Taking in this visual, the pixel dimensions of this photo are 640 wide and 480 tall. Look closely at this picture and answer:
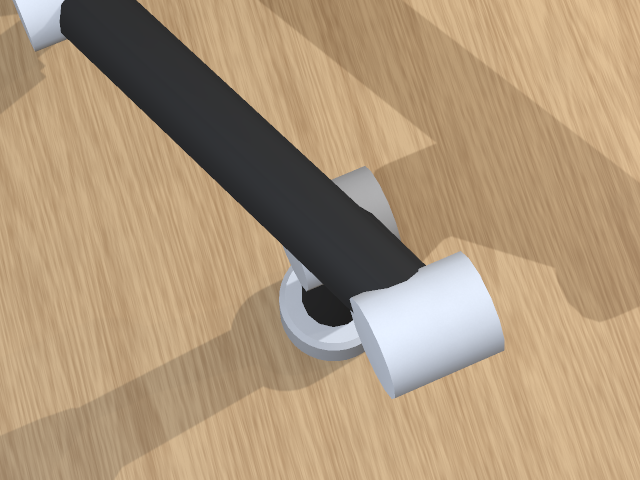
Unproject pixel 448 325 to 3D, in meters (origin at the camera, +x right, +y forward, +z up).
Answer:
(0.064, 0.871, -0.043)

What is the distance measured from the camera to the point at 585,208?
1245mm

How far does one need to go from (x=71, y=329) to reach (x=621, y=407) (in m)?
0.39

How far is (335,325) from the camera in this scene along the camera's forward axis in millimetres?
1176

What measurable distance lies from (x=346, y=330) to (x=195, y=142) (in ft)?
0.91

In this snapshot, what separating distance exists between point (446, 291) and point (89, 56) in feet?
0.84

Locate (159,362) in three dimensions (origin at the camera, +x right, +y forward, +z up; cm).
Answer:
(-11.1, 120.7, -8.5)

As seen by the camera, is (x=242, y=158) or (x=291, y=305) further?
(x=291, y=305)

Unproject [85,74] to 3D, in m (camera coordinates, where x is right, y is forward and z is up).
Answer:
(-0.173, 1.280, 0.122)

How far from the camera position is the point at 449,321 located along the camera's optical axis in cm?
87.1

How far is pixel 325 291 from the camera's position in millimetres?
1109

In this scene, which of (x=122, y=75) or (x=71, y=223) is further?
(x=71, y=223)

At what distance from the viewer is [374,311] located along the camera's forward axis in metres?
0.87

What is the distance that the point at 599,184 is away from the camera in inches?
49.26

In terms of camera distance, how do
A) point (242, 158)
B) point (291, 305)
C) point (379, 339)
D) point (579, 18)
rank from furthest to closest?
point (579, 18) → point (291, 305) → point (242, 158) → point (379, 339)

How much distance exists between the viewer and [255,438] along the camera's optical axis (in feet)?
3.90

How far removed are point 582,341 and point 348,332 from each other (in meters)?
0.17

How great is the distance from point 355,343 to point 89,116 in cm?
26.6

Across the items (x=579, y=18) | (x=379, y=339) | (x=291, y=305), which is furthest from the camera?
(x=579, y=18)

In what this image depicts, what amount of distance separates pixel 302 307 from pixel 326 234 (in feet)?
0.94

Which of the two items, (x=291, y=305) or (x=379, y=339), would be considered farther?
(x=291, y=305)

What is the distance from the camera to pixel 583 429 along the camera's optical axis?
119.1 centimetres

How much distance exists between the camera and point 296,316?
118.2 centimetres
